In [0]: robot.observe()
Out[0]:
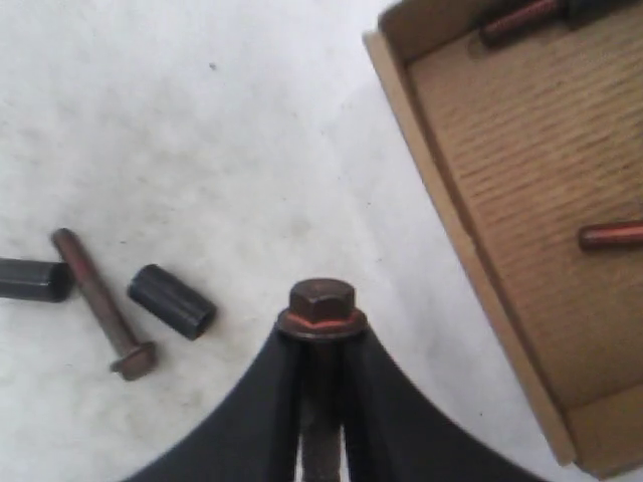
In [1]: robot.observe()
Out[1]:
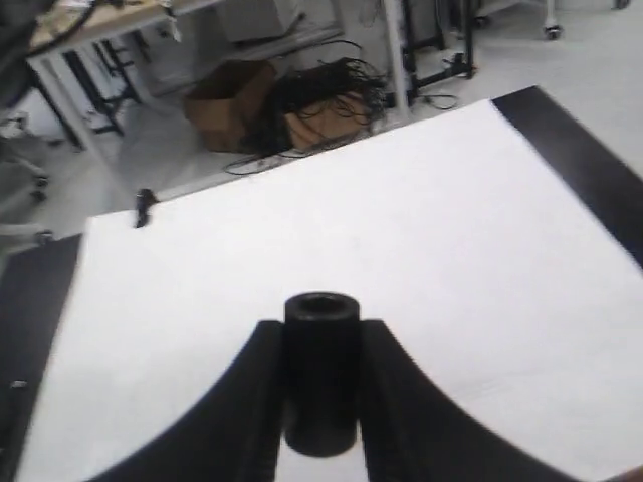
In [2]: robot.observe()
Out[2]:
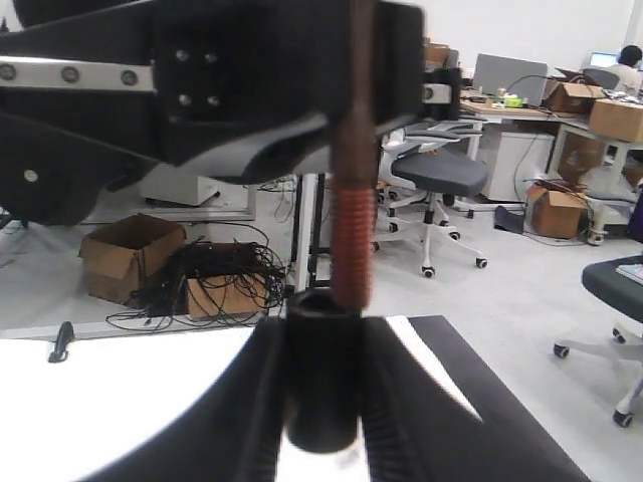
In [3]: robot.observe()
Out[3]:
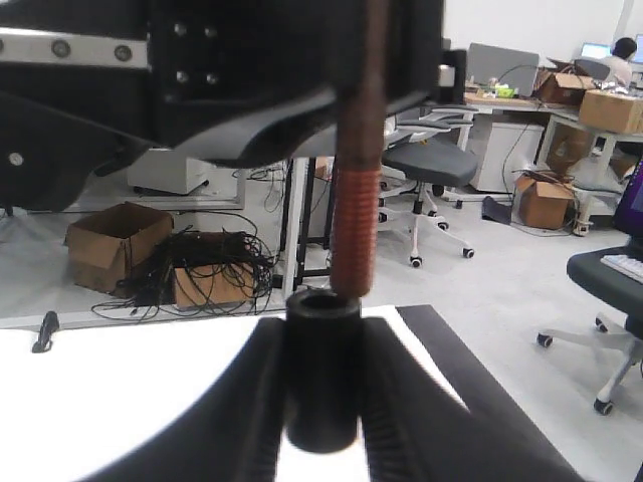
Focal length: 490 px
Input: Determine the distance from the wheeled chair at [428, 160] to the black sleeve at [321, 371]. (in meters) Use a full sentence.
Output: The straight-line distance between the wheeled chair at [428, 160] and the black sleeve at [321, 371] is 2.638 metres.
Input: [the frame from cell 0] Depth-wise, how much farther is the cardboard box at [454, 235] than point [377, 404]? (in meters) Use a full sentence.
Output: Behind point [377, 404], at a greater camera distance, sits the cardboard box at [454, 235], by 0.078 metres.
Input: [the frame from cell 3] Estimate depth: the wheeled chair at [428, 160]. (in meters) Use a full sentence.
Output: Looking through the camera, the wheeled chair at [428, 160] is about 2.656 metres away.
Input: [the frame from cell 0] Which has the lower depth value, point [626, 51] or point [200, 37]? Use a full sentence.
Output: Of point [626, 51] and point [200, 37], the camera is closer to point [626, 51].
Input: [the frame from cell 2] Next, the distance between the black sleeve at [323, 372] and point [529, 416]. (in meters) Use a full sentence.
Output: Point [529, 416] lies at a distance from the black sleeve at [323, 372] of about 0.644 metres.
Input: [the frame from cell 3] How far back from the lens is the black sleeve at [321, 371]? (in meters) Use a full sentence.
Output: Seen from the camera, the black sleeve at [321, 371] lies at a depth of 0.104 metres.
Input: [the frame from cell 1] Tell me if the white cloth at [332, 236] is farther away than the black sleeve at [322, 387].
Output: Yes.
